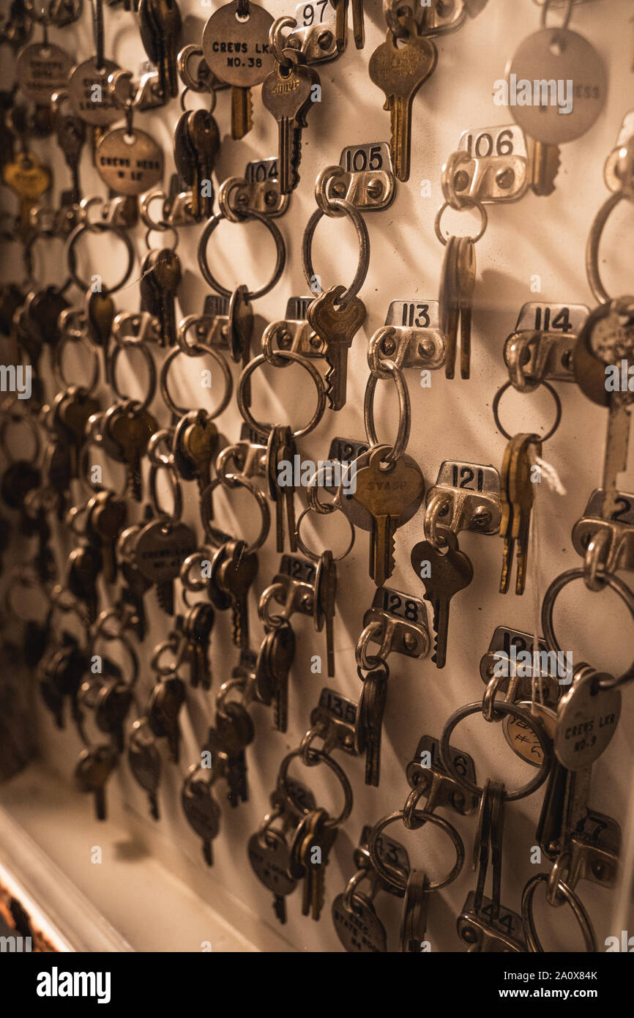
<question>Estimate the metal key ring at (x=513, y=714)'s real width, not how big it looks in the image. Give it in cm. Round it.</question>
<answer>3</answer>
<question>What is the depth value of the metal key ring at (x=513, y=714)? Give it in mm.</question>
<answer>343</answer>
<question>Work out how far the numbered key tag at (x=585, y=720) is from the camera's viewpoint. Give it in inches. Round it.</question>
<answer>13</answer>
